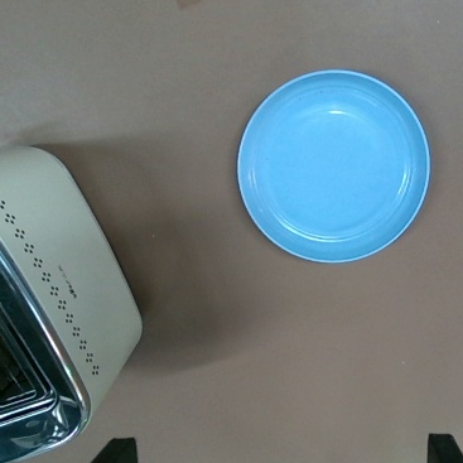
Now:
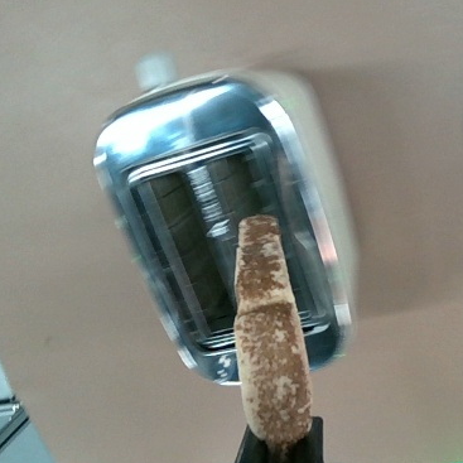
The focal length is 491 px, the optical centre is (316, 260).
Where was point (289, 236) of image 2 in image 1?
[3, 317]
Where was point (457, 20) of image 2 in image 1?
[200, 92]
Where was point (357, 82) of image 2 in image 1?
[116, 152]
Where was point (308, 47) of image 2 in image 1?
[62, 122]
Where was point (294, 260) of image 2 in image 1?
[14, 339]
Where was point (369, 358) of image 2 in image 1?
[179, 414]
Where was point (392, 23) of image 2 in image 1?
[140, 97]
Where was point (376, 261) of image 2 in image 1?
[167, 319]
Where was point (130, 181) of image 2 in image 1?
out of view
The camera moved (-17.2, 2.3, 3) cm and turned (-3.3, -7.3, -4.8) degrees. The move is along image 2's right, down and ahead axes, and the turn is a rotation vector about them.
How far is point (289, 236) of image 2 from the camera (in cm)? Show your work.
Same point in image 1: (3, 317)
Lens distortion: too large to triangulate
Estimated depth: about 36.9 cm
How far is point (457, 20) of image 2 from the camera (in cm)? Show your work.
Same point in image 1: (200, 92)
Lens distortion: small
Without the rotation = (200, 92) rotated by (3.3, 7.3, 4.8) degrees = (278, 57)
Disparity in x = 278 - 457 = -179 px
Pixels from centre = 278 - 316 = -38 px
Depth = (focal length * move right - pixels from centre * move ahead) / disparity = (491 * (-17.2) - (-38) * 3) / (-179) = (-8445.2 - (-114)) / (-179) = -8331.2 / (-179) = 46.5 cm
